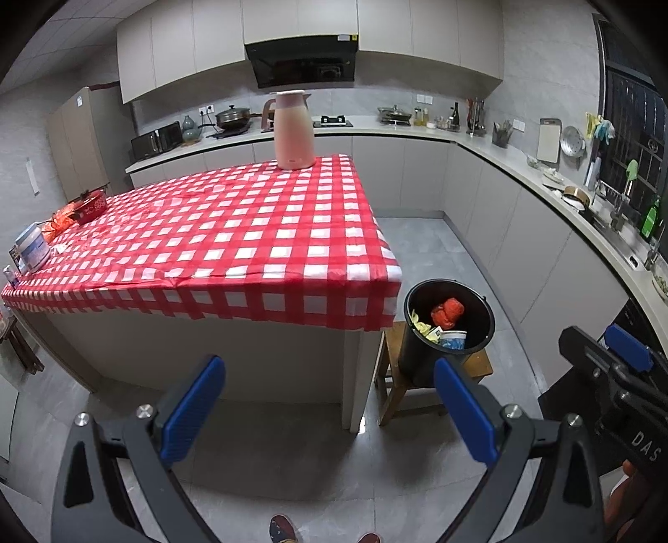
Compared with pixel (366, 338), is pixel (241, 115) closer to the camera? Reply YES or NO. NO
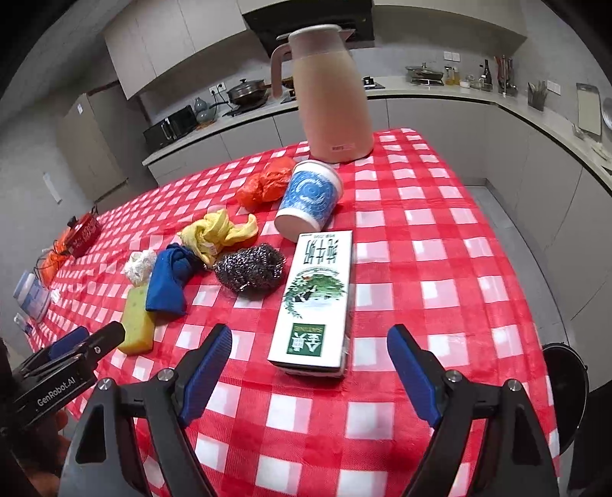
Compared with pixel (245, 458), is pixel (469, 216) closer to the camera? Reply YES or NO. NO
